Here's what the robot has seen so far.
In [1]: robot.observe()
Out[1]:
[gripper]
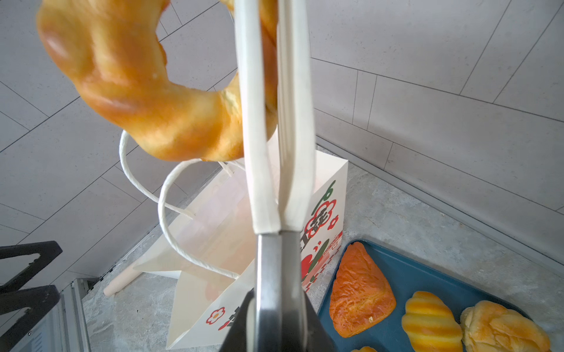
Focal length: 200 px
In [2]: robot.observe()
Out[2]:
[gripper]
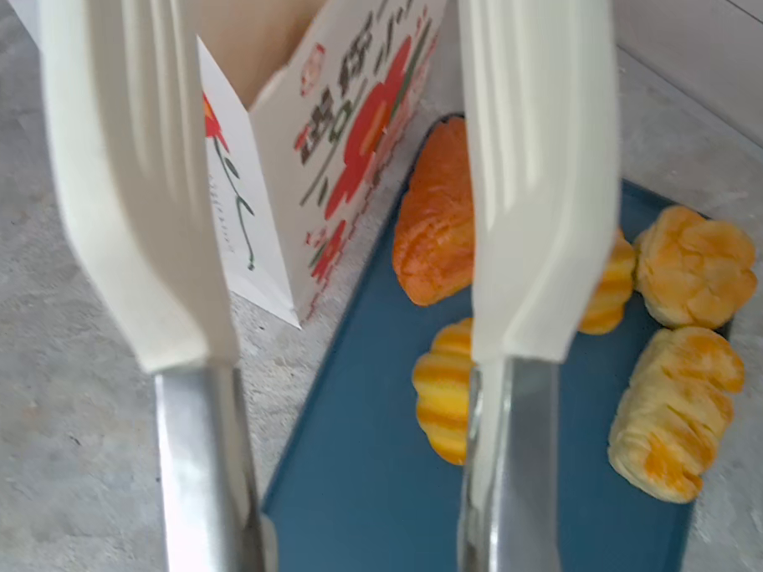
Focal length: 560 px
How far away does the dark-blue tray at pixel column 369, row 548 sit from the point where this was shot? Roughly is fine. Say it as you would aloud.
thirty-eight centimetres
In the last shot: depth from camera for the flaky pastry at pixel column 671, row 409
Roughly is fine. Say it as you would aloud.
thirty-seven centimetres
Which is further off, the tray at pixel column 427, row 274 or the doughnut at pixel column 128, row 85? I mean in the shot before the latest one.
the tray
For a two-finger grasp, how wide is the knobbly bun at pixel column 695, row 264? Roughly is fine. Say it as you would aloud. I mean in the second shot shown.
eight centimetres
